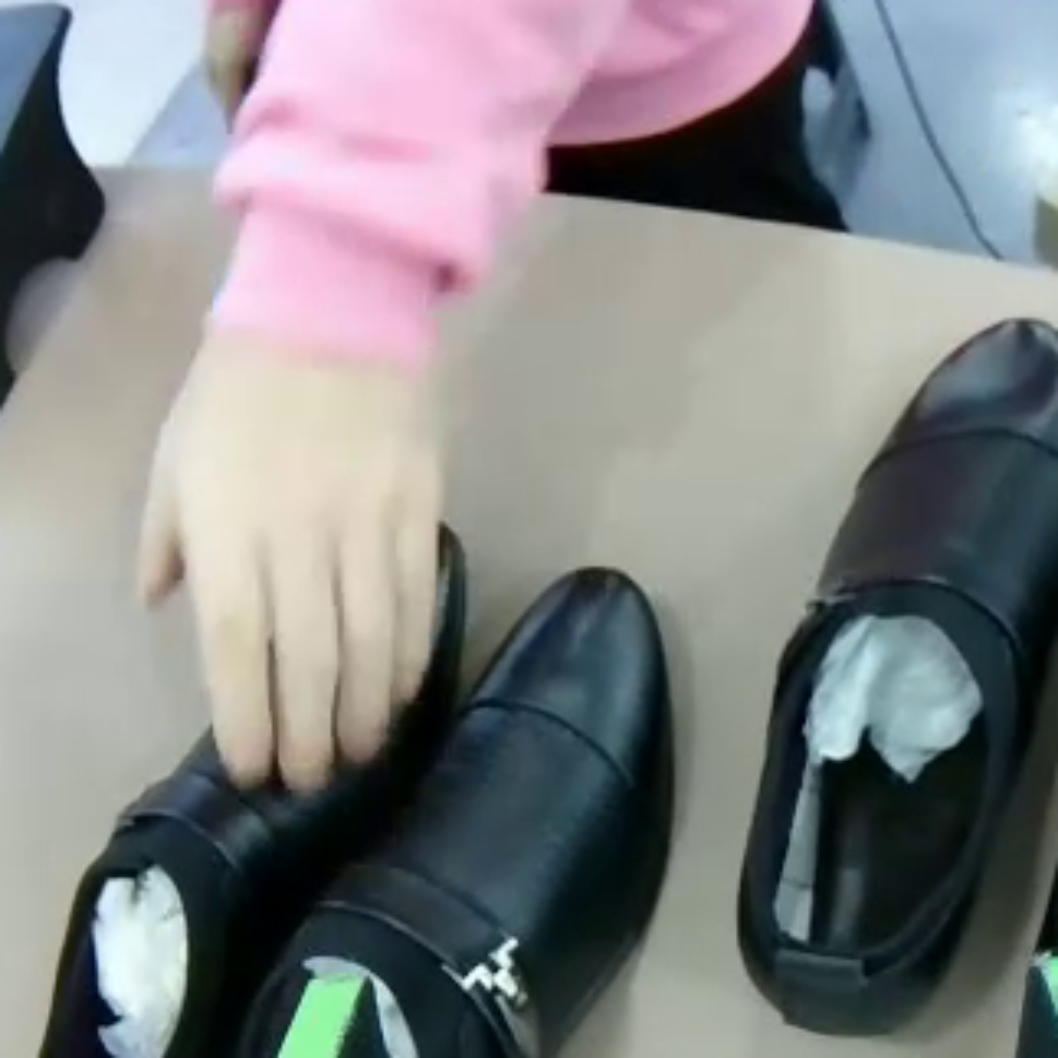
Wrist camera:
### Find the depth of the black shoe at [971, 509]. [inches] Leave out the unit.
14.8

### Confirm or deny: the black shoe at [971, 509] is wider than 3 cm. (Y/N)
Y

